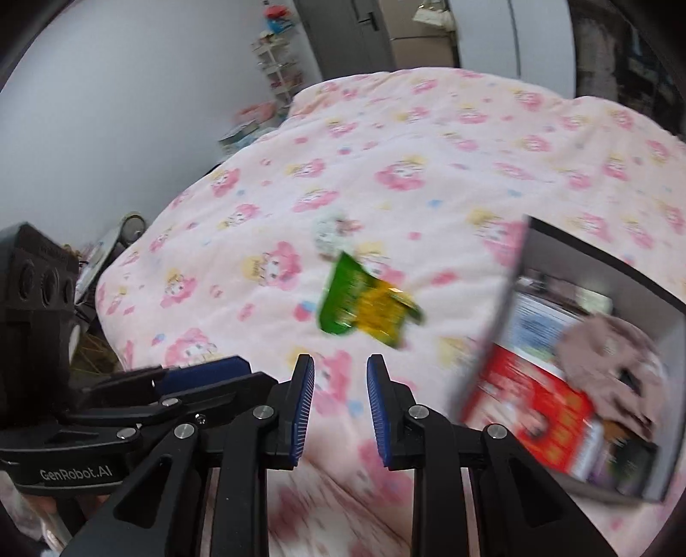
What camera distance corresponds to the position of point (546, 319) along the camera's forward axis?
0.23 m

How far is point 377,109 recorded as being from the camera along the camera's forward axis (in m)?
0.65

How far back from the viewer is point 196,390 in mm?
94

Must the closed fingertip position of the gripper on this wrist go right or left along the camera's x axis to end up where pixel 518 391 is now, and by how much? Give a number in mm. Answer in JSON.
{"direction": "right", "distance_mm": 159}

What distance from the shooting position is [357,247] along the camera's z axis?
0.40 meters

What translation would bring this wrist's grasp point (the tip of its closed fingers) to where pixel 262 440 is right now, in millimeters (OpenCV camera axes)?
(-24, 8, -61)

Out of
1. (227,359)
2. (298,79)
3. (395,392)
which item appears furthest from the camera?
(298,79)

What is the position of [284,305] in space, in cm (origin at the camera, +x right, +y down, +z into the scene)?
(-7.8, 1.8, 37.1)

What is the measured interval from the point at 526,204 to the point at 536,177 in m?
0.15

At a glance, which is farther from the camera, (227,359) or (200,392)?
(227,359)

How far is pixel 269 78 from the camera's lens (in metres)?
1.72

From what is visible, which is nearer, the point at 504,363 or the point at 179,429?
the point at 179,429

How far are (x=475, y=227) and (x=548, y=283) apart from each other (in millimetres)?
141

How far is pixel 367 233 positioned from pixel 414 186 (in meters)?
0.12

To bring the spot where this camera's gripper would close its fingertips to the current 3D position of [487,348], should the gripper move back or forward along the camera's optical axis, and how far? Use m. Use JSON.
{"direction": "forward", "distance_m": 0.088}

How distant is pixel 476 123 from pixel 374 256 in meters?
0.52

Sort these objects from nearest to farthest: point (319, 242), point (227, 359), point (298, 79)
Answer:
point (227, 359) < point (319, 242) < point (298, 79)

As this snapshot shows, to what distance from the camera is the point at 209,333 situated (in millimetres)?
370

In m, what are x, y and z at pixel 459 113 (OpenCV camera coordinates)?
(0.326, -0.486, 0.541)

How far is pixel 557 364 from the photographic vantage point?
19.5cm

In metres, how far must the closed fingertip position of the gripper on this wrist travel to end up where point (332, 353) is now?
0.19

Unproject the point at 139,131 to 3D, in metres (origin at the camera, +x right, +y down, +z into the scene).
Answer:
(-1.398, -1.131, 1.182)

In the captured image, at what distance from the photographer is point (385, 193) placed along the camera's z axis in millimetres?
434

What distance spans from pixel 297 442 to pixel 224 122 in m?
2.34

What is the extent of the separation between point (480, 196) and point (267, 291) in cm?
37.1

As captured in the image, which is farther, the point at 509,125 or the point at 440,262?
the point at 509,125

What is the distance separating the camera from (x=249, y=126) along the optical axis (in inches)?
63.52
